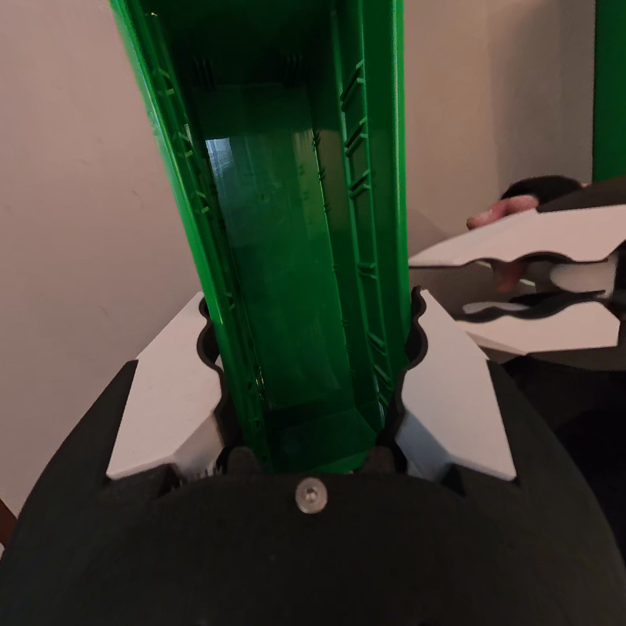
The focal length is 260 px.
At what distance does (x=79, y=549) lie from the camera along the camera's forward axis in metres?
0.046

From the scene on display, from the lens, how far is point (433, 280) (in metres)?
0.275

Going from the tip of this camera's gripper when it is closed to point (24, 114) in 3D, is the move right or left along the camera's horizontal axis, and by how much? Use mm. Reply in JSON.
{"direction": "left", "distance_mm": 192}

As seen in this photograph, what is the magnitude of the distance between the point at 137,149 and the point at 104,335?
0.476 feet

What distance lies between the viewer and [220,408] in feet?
0.229

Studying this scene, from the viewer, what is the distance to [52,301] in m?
0.198

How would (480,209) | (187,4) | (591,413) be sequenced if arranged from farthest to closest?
1. (591,413)
2. (480,209)
3. (187,4)

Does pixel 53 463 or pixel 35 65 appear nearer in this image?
pixel 53 463

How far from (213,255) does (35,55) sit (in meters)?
0.206

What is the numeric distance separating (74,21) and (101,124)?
0.195 ft

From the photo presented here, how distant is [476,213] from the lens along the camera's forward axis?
10.64 inches

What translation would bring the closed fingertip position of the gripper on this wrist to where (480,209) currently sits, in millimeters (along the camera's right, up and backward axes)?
(173, 92, -120)

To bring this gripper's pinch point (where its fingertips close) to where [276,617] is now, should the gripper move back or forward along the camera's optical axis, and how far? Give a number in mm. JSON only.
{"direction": "back", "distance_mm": 115}

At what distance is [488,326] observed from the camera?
0.139 meters

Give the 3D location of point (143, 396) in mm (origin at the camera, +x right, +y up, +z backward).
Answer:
(-47, -23, -73)

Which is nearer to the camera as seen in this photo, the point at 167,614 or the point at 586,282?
the point at 167,614

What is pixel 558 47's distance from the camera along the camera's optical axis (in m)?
0.256

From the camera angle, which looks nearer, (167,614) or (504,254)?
(167,614)

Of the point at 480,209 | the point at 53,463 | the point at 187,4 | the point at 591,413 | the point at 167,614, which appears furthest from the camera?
the point at 591,413

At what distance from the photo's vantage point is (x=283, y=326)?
19.7 centimetres

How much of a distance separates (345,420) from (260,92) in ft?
0.781

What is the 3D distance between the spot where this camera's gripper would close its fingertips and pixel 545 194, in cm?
16.5

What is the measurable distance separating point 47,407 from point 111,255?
0.134 m

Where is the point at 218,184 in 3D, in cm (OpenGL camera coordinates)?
(-6.2, 8.4, -17.1)

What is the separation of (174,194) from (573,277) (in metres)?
0.203

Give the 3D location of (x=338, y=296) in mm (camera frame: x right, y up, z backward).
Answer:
(20, 13, -201)

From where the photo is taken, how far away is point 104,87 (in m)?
0.182
